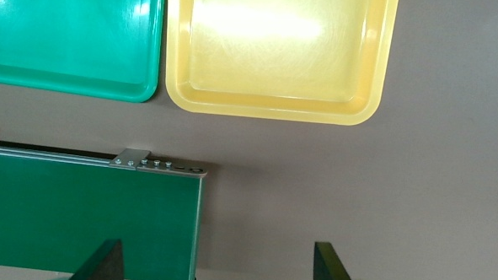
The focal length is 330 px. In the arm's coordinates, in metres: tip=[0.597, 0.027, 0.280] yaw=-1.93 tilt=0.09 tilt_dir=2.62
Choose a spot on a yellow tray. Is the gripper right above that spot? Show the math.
Yellow tray: at (281, 12)
Going straight down, the gripper lands at: (235, 133)
Offset right in the picture ≈ 0.059 m
Offset up in the picture ≈ 0.153 m
Picture right, in the arm's axes = (cos(yaw), sin(yaw)) = (cos(-1.93), sin(-1.93)) = (-0.352, -0.936)
Picture up, in the arm's axes = (-sin(yaw), cos(yaw)) = (0.936, -0.352)
Move = offset right * picture right + offset up * picture up = 0.059 * (-0.352, -0.936) + 0.153 * (0.936, -0.352) = (0.122, -0.109) m
Target = tip + move = (0.597, 0.027) + (0.122, -0.109) = (0.719, -0.082) m
Distance to move = sqrt(0.122^2 + (-0.109)^2) = 0.164 m
Lined up (within 0.02 m)? 0.164 >= 0.02, so no
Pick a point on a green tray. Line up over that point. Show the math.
Green tray: at (67, 1)
Going straight down, the gripper lands at: (235, 133)
Offset right in the picture ≈ -0.205 m
Offset up in the picture ≈ 0.172 m
Picture right, in the arm's axes = (cos(yaw), sin(yaw)) = (cos(-1.93), sin(-1.93)) = (-0.352, -0.936)
Picture up, in the arm's axes = (-sin(yaw), cos(yaw)) = (0.936, -0.352)
Move = offset right * picture right + offset up * picture up = -0.205 * (-0.352, -0.936) + 0.172 * (0.936, -0.352) = (0.233, 0.131) m
Target = tip + move = (0.597, 0.027) + (0.233, 0.131) = (0.830, 0.158) m
Distance to move = sqrt(0.233^2 + 0.131^2) = 0.267 m
Already lined up (within 0.02 m)? 0.267 >= 0.02, so no
